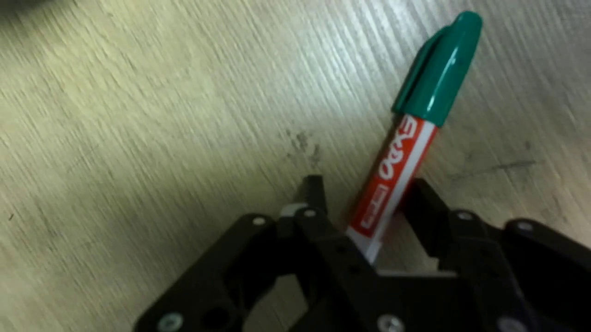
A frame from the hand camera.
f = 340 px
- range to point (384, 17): 165 mm
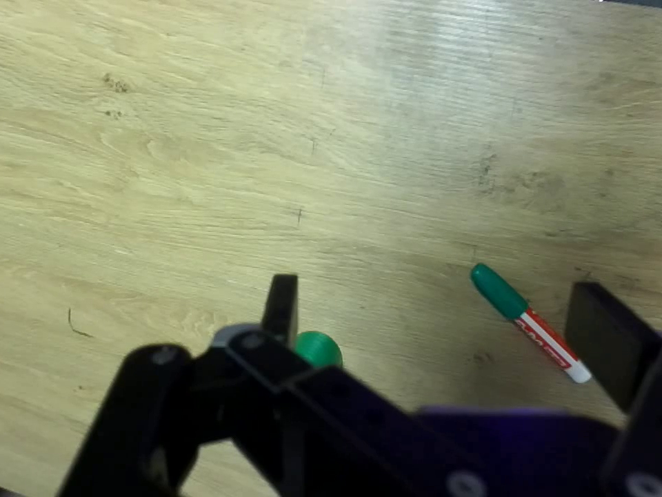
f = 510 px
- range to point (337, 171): 426 mm
